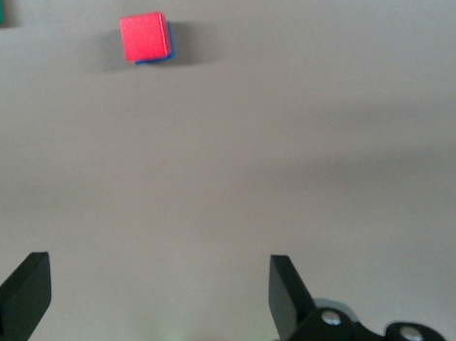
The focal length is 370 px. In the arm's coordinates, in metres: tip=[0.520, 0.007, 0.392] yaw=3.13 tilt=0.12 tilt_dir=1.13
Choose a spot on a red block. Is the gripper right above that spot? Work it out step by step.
Red block: pixel (143, 36)
Going straight down, the gripper lands at: (191, 109)
Error right in the image ≈ -0.053 m
Error up in the image ≈ 0.103 m
Image right, in the arm's axes = (cos(yaw), sin(yaw)) = (cos(3.13), sin(3.13)) = (-1.000, 0.012)
Image up, in the arm's axes = (-sin(yaw), cos(yaw)) = (-0.012, -1.000)
Move = error right × image right + error up × image up = -0.053 × (-1.000, 0.012) + 0.103 × (-0.012, -1.000) = (0.052, -0.104) m
New position = tip + move = (0.520, 0.007) + (0.052, -0.104) = (0.572, -0.097) m
Length of the move = √(0.052² + (-0.104)²) = 0.116 m
Lined up (within 0.02 m)? 0.116 ≥ 0.02, so no
